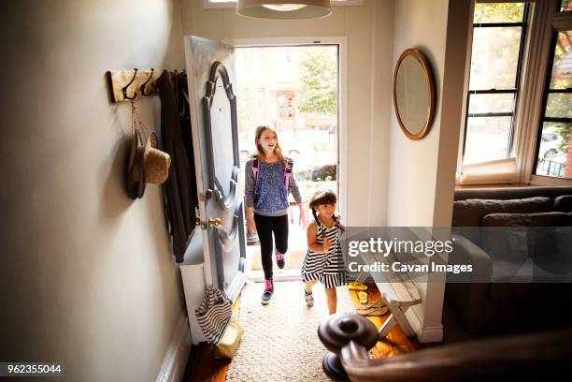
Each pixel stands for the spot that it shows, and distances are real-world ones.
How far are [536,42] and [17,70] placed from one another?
12.5 ft

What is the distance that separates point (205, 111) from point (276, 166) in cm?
73

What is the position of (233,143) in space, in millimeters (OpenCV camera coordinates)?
(-427, -382, 2977)

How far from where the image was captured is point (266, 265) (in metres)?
3.04

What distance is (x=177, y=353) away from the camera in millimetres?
2205

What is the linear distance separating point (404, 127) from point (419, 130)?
28 cm

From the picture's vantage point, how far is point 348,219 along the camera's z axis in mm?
3332

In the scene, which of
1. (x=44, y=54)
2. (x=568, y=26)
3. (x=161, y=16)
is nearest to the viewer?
(x=44, y=54)

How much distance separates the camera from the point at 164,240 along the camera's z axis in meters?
2.13

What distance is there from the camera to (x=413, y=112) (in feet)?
8.25

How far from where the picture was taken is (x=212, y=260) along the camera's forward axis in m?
2.37

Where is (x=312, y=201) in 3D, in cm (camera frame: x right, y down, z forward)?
(18, 7, 243)

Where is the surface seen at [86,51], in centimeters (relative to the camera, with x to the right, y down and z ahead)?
(-72, -50, 132)

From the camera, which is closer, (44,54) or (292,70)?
(44,54)

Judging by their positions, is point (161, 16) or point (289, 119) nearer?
point (161, 16)

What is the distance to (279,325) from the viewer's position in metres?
2.73

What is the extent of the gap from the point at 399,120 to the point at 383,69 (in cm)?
51

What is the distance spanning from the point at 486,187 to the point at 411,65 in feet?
4.94

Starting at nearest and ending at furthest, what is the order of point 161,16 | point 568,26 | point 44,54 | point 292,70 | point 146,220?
point 44,54
point 146,220
point 161,16
point 568,26
point 292,70

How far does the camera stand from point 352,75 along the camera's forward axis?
3.03m

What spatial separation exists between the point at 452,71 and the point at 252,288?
230cm

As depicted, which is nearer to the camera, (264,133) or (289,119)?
(264,133)

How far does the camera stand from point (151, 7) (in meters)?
2.12
